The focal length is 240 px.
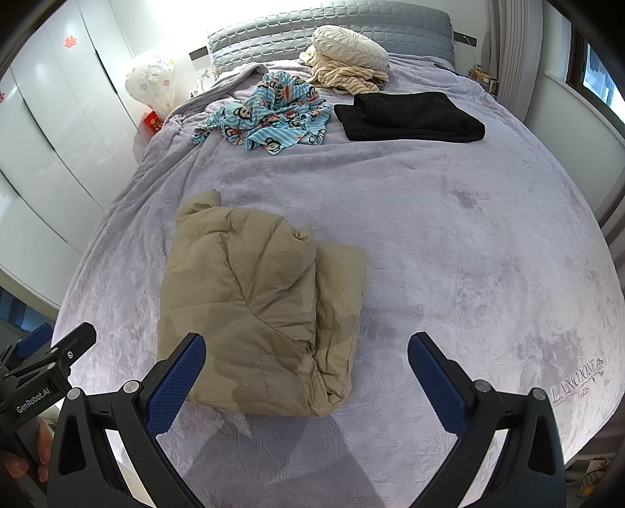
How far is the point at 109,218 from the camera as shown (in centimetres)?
56.2

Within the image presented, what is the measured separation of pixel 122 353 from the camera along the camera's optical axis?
36.9cm

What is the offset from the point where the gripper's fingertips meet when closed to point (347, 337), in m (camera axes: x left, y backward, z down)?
(-0.049, -0.144, 0.048)

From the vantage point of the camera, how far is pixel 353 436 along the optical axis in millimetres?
263

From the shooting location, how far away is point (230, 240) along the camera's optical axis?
1.105ft

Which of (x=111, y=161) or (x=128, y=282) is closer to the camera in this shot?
(x=128, y=282)

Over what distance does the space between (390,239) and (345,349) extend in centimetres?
23.8

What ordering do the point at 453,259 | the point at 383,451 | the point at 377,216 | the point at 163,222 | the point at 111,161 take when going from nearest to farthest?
the point at 383,451 < the point at 453,259 < the point at 377,216 < the point at 163,222 < the point at 111,161

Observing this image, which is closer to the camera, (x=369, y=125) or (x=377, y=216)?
(x=377, y=216)

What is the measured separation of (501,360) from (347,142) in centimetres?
62.6

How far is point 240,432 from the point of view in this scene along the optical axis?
0.28 metres

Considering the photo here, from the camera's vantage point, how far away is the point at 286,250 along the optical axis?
0.963ft

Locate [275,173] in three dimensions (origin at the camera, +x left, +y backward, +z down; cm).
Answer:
(7.1, -55.8, -22.9)

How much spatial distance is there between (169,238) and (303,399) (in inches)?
18.62

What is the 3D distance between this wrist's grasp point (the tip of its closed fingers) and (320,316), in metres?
0.17

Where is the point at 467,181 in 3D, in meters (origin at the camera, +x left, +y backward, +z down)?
(-0.400, -0.464, -0.207)

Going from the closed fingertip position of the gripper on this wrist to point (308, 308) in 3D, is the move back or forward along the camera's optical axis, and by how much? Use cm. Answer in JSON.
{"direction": "forward", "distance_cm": 15.8}

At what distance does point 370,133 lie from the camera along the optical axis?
58.1 cm

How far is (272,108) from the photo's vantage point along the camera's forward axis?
2.200 ft

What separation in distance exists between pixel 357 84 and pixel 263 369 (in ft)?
3.34

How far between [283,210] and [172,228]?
28.4 cm

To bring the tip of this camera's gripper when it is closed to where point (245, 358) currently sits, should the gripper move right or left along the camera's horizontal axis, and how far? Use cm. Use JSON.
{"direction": "left", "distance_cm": 6.9}

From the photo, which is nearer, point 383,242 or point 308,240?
point 308,240

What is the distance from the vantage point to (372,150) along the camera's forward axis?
549mm

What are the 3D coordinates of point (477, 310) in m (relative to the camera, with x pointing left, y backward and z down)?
(-0.287, -0.320, 0.072)

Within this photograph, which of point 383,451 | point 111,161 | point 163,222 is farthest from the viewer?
point 111,161

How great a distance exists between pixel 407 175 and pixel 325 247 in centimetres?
32.6
